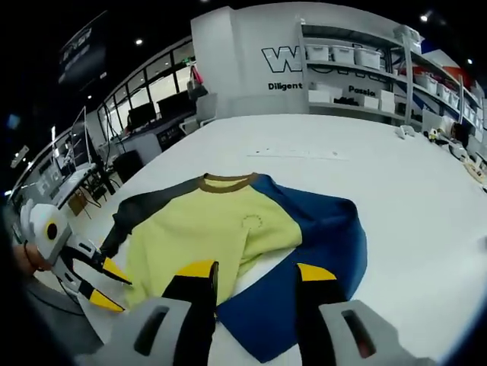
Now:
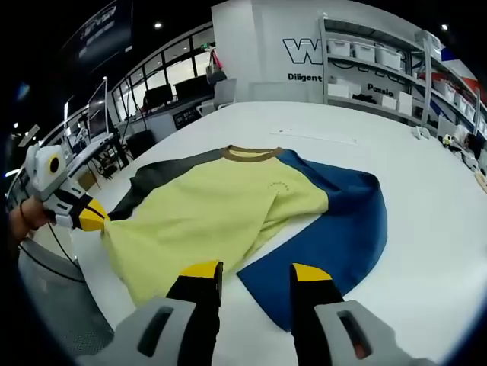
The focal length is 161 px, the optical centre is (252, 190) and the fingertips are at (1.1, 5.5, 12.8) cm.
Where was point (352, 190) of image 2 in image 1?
[327, 220]
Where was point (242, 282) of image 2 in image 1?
[222, 320]
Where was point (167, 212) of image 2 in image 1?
[148, 251]
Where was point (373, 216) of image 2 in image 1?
[349, 247]
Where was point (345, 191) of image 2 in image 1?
[320, 222]
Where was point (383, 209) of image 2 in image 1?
[362, 236]
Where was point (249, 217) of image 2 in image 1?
[225, 255]
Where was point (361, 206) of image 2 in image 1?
[336, 235]
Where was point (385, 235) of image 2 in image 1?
[363, 263]
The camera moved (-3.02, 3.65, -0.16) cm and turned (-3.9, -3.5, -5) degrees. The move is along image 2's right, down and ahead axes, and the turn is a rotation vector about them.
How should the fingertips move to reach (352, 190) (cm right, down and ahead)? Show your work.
Same point in image 1: (327, 220)
Lens distortion: too large to triangulate
Depth ≈ 19.0 cm
Right of the camera ≈ 13.8 cm
Down from the camera ≈ 0.0 cm
From the fingertips = (right, down, depth) - fingertips = (13.8, 0.0, 19.0) - (1.1, 5.5, 12.8) = (12.7, -5.5, 6.2) cm
Between the fingers? no
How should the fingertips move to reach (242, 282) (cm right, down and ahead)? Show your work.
Same point in image 1: (222, 320)
Lens distortion: too large to triangulate
Depth ≈ 15.0 cm
Right of the camera ≈ -1.0 cm
Down from the camera ≈ 9.7 cm
From the fingertips = (right, down, depth) - fingertips = (-1.0, 9.7, 15.0) - (1.1, 5.5, 12.8) = (-2.1, 4.2, 2.2) cm
Between the fingers? no
